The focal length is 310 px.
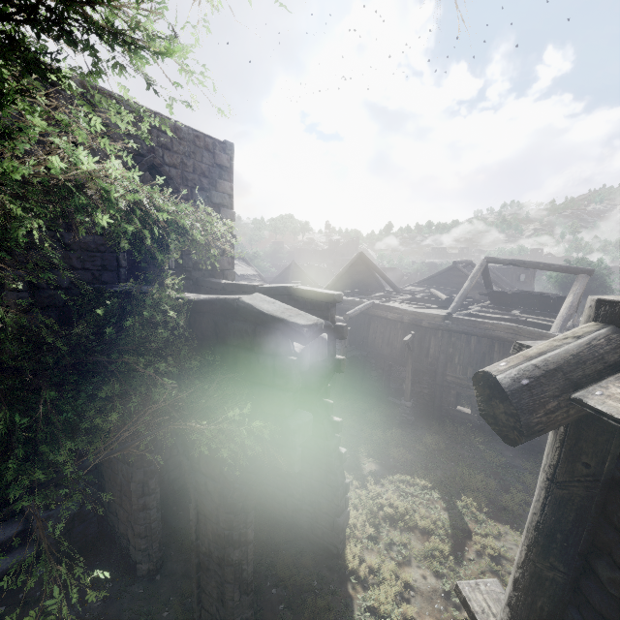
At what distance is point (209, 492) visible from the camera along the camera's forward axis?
5.48 m

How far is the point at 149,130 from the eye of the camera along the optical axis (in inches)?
320

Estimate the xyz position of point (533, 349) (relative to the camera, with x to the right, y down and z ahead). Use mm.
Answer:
(1595, 280, 2215)

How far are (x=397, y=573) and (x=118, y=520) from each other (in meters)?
7.20

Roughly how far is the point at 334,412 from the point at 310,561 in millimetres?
9405

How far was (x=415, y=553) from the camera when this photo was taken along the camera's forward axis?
875 centimetres

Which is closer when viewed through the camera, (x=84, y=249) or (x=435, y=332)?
(x=84, y=249)

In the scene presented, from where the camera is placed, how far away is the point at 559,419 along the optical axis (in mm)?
1972

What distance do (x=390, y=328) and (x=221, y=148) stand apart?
12958 millimetres

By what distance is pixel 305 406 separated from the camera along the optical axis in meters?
8.14

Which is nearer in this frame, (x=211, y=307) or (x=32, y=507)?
(x=211, y=307)

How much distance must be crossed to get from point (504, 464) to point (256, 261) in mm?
46755

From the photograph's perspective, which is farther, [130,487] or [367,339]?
[367,339]

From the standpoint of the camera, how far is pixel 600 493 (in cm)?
219

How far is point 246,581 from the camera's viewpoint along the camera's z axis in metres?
5.43

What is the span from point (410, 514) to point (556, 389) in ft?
34.2

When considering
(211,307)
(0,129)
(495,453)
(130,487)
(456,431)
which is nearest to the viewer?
(0,129)

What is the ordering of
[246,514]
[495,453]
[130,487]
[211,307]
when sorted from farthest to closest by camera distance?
[495,453] → [130,487] → [246,514] → [211,307]

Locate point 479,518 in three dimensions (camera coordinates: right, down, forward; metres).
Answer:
(5.44, 6.72, 9.98)

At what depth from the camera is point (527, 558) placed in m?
2.61

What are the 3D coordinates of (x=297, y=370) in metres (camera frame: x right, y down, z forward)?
(-0.17, 0.83, 4.25)

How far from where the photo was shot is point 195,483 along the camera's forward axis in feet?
18.6

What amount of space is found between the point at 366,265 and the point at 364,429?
1484 cm
